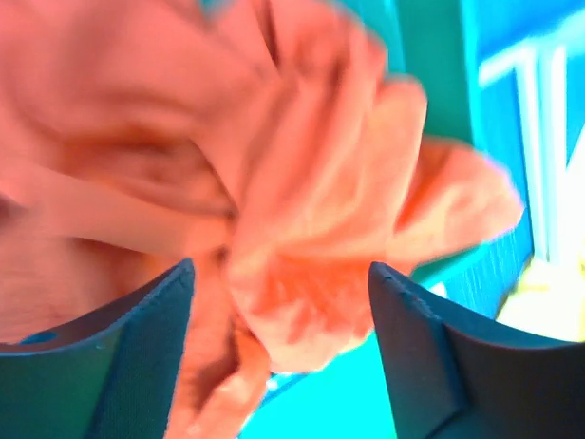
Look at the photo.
more distant of the spot at column 113, row 331 / the cloth at column 273, row 164: The cloth at column 273, row 164
the spot at column 202, row 210 camera distance: 7.1 in
depth reading for the spot at column 519, row 109: 15.1 in
the spot at column 272, row 156 camera distance: 7.1 in
camera depth of the spot at column 419, row 16: 10.9 in
distance from the cloth at column 273, row 164 to the spot at column 202, row 210: 1.6 in
distance from camera to the spot at column 542, row 306: 17.9 in
